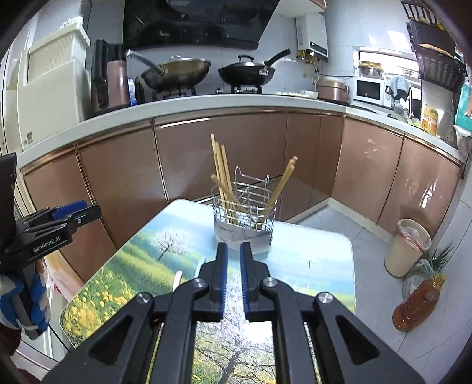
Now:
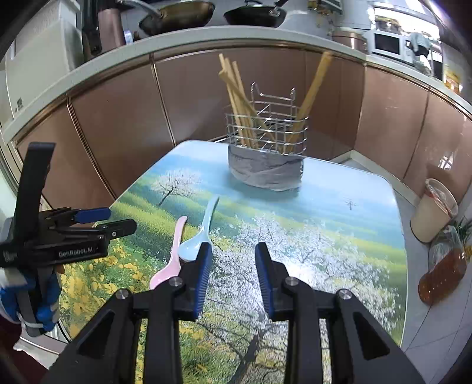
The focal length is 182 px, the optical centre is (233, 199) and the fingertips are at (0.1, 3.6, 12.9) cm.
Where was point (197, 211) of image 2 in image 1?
[190, 268]
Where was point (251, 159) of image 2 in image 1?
[231, 231]
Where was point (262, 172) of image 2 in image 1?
[239, 242]
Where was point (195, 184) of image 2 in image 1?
[187, 244]
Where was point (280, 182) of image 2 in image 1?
[253, 248]
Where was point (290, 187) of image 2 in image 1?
[261, 251]
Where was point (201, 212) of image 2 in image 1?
[193, 268]
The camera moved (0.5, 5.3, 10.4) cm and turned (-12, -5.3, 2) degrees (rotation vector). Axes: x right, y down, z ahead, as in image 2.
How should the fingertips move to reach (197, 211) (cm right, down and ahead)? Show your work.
Same point in image 1: (190, 268)
Lens distortion: too large to triangulate
Depth by eye ≈ 31.5 cm
Right of the camera = (x - centre x) · depth / focal length = (197 - 233) · 31.5 / 182 = -6.2 cm
Down from the camera = (y - centre y) · depth / focal length = (211 - 199) · 31.5 / 182 = 2.1 cm
Offset = (right, down, depth) - fingertips = (-6.2, 2.1, 31.5) - (0.1, 3.6, 12.9) = (-6.3, -1.5, 18.6) cm
Between the fingers? no
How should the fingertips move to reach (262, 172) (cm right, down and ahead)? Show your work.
Same point in image 1: (239, 242)
Lens distortion: small
With the camera's turn undone = (239, 242) rotated by (12, 5.3, -2) degrees = (256, 203)
Shift in y = 203 - 172 = 31 px
Pixels from centre = 203 - 199 = 4 px
Depth = (focal length · move down - pixels from centre · move ahead) / shift = (182 · 5.3 - 4 · 10.4) / 31 = (964.6 - 41.6) / 31 = 923 / 31 = 29.8 cm
Right of the camera = (x - centre x) · depth / focal length = (262 - 233) · 29.8 / 182 = 4.7 cm
Down from the camera = (y - centre y) · depth / focal length = (172 - 199) · 29.8 / 182 = -4.4 cm
Offset = (right, down, depth) - fingertips = (4.7, -4.4, 29.8) - (0.1, 3.6, 12.9) = (4.6, -8.0, 16.9) cm
Between the fingers? no
